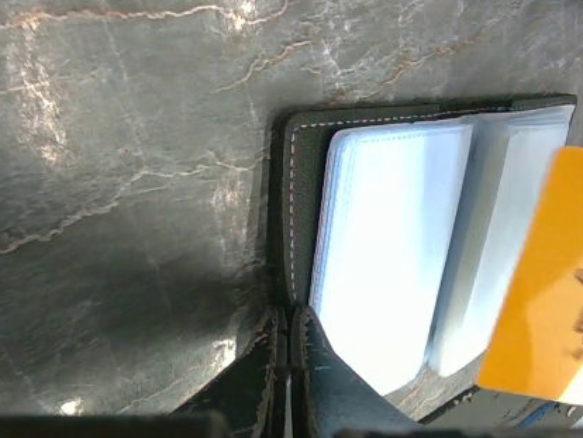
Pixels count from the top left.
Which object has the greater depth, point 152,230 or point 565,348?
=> Point 565,348
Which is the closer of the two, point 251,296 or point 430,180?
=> Point 251,296
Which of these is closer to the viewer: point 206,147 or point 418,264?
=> Point 206,147
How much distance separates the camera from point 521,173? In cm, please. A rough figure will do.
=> 20 cm
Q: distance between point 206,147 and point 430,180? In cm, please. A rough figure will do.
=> 8 cm
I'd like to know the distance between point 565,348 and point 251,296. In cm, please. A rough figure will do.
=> 10 cm
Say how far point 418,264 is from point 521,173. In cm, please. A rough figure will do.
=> 6 cm
